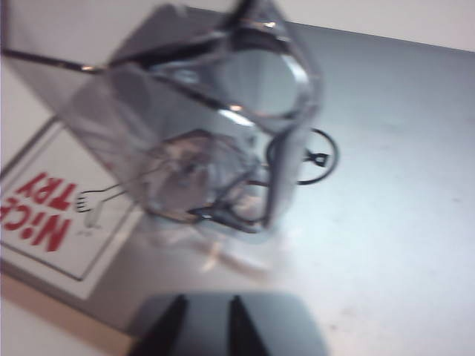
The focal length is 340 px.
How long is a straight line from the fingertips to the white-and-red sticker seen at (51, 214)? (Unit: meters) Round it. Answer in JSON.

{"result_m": 0.12}

